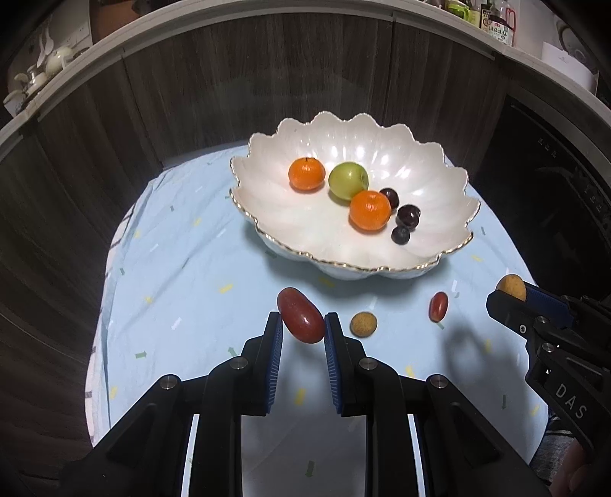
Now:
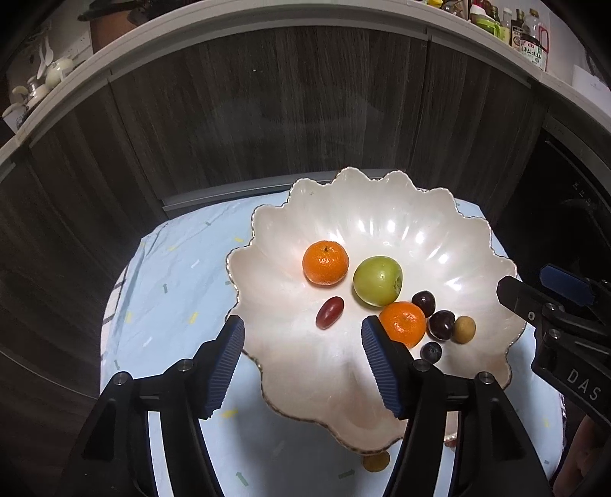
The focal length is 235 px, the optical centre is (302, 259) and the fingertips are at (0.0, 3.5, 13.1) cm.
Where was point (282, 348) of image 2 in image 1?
[274, 225]
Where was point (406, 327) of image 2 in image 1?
[372, 204]
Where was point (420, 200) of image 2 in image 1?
[383, 133]
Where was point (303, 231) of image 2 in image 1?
[289, 155]
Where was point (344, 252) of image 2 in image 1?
[321, 164]
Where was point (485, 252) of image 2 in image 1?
[441, 167]
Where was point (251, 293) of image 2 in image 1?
[249, 187]
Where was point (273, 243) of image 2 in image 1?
[266, 162]
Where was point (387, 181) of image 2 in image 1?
[355, 120]
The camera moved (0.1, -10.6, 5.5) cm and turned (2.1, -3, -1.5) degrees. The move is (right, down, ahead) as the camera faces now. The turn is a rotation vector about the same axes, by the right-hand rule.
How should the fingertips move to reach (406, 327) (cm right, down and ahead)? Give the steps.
Match in image 1: (372, 204)
Lens distortion: too large to triangulate
Depth ≈ 18.0 cm
Right of the camera ≈ 8.9 cm
Down from the camera ≈ 5.8 cm
Offset = (right, down, depth) - fingertips = (8.9, 5.8, 18.0) - (0.0, 3.5, 13.1) = (8.9, 2.3, 4.9) cm
Is that point where the fingertips would close? no
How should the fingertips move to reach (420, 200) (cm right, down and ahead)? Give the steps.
Match in image 1: (383, 133)
Lens distortion: too large to triangulate
Depth ≈ 26.0 cm
Right of the camera ≈ 14.8 cm
Down from the camera ≈ -7.4 cm
Offset = (right, down, depth) - fingertips = (14.8, -7.4, 26.0) - (0.0, 3.5, 13.1) = (14.8, -10.9, 12.9) cm
Is that point where the fingertips would close? no
